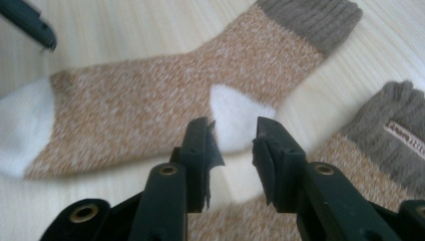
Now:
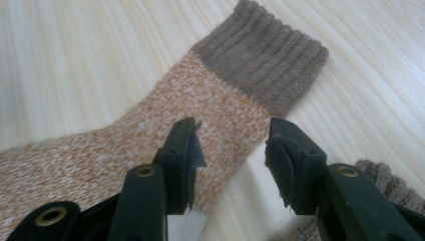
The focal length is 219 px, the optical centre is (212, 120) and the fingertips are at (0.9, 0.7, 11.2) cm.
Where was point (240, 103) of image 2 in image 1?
[295, 42]
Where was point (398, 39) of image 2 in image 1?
[413, 13]
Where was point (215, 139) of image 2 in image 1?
[276, 65]
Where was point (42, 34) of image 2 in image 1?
out of view
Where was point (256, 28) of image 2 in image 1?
out of view
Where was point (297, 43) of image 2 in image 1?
[339, 3]
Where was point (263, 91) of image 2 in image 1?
[313, 35]
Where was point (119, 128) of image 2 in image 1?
[200, 52]
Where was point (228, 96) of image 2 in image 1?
[285, 37]
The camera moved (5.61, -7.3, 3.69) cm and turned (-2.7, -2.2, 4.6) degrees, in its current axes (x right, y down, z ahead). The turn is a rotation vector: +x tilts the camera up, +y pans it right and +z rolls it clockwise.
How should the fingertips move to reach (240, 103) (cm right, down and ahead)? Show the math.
In image 1: (295, 42)
Lens distortion: small
Without the rotation = (295, 42) rotated by (2.7, 2.2, -4.6) degrees = (299, 22)
Shift in y = 22 − 103 = -81 px
Pixels from centre = 22 − 120 = -98 px
Depth = (focal length × move down − pixels from centre × move ahead) / shift = (219 × (-7.3) − (-98) × 3.69) / (-81) = (-1598.7 − (-361.62)) / (-81) = -1237.08 / (-81) = 15.3 cm
Right of the camera = (x − centre x) × depth / focal length = (240 − 212) × 15.3 / 219 = 2.0 cm
Down from the camera = (y − centre y) × depth / focal length = (103 − 120) × 15.3 / 219 = -1.2 cm
Offset = (right, down, depth) − fingertips = (2.0, -1.2, 15.3) − (0.9, 0.7, 11.2) = (1.1, -1.9, 4.1) cm
Between the fingers? no
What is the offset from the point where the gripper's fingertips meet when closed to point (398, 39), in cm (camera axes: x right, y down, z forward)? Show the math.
In image 1: (413, 13)
Lens distortion: small
Without the rotation = (413, 13) rotated by (2.7, 2.2, -4.6) degrees = (424, -22)
Shift in y = -22 − 39 = -61 px
Pixels from centre = -22 − 120 = -142 px
Depth = (focal length × move down − pixels from centre × move ahead) / shift = (219 × (-7.3) − (-142) × 3.69) / (-61) = (-1598.7 − (-523.98)) / (-61) = -1074.72 / (-61) = 17.6 cm
Right of the camera ≈ 15.1 cm
Down from the camera ≈ -6.6 cm
Offset = (right, down, depth) − fingertips = (15.1, -6.6, 17.6) − (0.9, 0.7, 11.2) = (14.2, -7.3, 6.4) cm
Between the fingers? no
